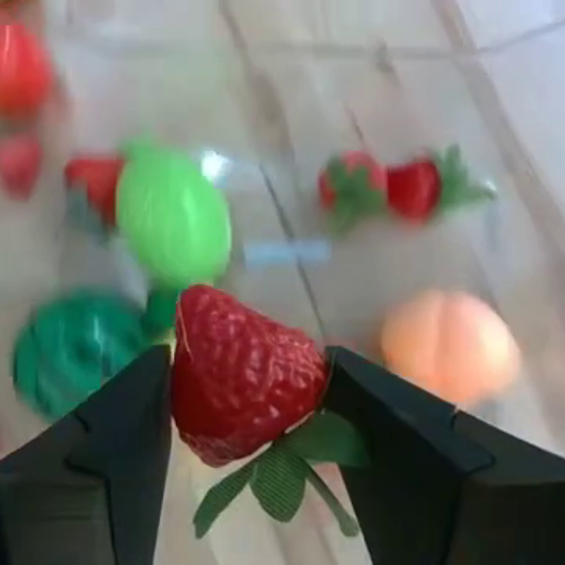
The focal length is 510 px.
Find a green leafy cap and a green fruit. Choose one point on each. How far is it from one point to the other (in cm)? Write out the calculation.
Green leafy cap: at (277, 481), depth ≈ 9.7 cm
Green fruit: at (173, 212), depth ≈ 22.6 cm
Gap across the image ≈ 7.5 cm
Depth gap = 22.6 − 9.7 = 12.9 cm
Distance = √(gap across the image² + depth gap²) = √(7.5² + 12.9²) = 14.9 cm
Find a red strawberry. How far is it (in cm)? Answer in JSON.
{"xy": [245, 369], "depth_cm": 9.4}
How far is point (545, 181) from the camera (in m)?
0.264
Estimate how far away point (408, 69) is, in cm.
27.7
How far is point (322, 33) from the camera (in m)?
0.284
